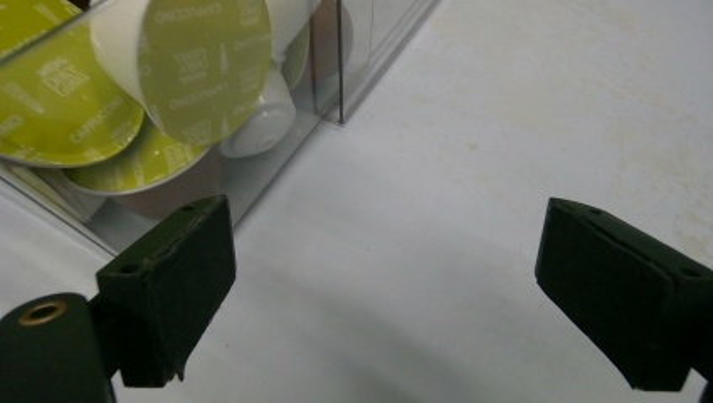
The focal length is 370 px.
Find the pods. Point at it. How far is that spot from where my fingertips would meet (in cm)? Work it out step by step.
Where the fingertips would meet: pixel (384, 222), depth ≈ 11.2 cm
Pods: pixel (202, 69), depth ≈ 10.3 cm
Forward = object depth − fingertip depth = 10.3 − 11.2 = -0.9 cm
Right of the fingertips ≈ -5.2 cm
Down from the fingertips ≈ -4.4 cm
Total distance = √(forward² + right² + down²) = √((-0.9)² + (-5.2)² + (-4.4)²) = 6.9 cm
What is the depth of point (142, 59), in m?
0.088
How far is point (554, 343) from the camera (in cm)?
13.5
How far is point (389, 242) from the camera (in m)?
0.158
